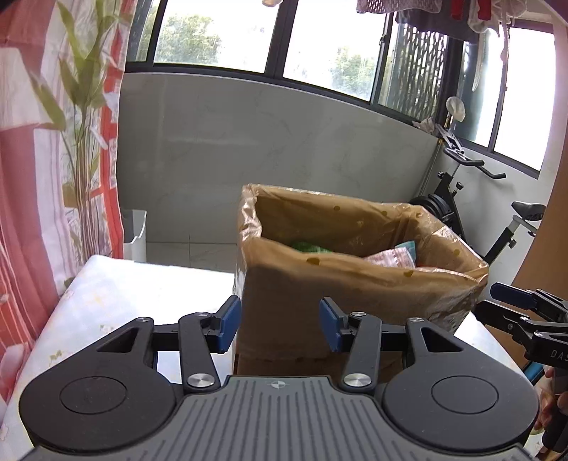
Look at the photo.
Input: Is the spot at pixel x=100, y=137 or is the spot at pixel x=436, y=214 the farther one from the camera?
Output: spot at pixel x=436, y=214
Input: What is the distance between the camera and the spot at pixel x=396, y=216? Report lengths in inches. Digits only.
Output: 16.2
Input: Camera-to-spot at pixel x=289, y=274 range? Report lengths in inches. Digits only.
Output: 8.2
